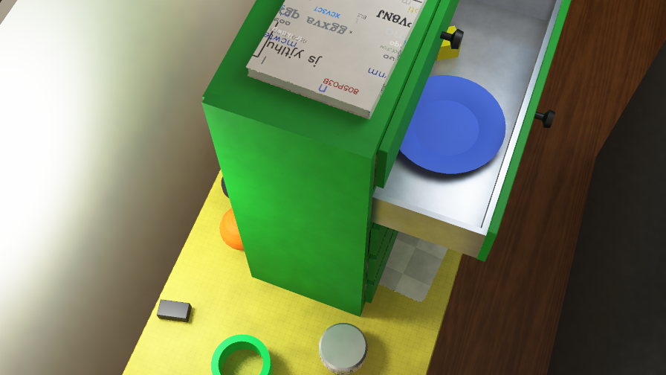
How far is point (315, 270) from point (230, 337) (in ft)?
0.66

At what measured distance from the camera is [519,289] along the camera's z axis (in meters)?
2.28

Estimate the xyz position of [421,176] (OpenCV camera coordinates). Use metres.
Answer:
(0.129, -0.016, 1.110)

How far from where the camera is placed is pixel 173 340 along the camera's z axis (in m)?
1.37

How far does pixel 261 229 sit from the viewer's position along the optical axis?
46.94 inches

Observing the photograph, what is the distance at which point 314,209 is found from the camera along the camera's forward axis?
3.446ft

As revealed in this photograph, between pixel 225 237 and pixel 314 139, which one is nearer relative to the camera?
pixel 314 139

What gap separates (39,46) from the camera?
3.683 ft

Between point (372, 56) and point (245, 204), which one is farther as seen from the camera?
point (245, 204)

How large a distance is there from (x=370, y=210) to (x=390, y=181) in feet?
0.34

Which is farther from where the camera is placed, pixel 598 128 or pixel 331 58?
pixel 598 128

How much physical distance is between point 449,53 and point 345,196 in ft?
1.15

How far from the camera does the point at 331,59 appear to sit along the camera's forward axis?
0.91 m

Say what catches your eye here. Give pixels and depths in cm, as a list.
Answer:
- plate [454,126]: 114.4 cm
- block [174,310]: 136.8 cm
- can [343,348]: 132.1 cm

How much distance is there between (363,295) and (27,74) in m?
0.64

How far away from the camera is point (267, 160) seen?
97.5 centimetres

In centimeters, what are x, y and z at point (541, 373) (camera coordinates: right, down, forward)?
(58.9, 52.4, 216.6)

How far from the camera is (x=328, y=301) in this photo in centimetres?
137.4
